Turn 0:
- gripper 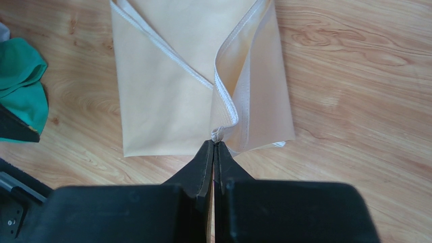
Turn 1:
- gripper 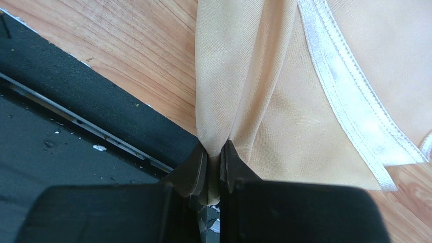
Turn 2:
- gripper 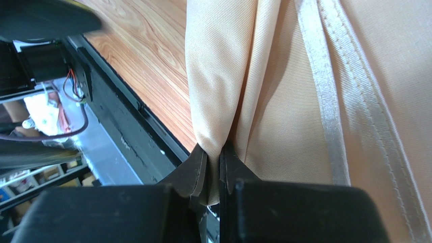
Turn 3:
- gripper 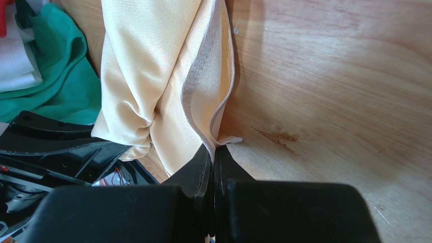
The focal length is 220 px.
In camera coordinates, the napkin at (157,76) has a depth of 151 mm.
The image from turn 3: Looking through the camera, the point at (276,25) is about 91 mm away.
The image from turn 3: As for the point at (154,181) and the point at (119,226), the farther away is the point at (154,181).
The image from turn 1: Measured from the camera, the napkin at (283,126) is 153 mm away.
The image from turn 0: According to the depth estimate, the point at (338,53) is 263 mm from the camera.
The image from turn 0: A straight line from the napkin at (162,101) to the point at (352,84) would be 253 mm long.
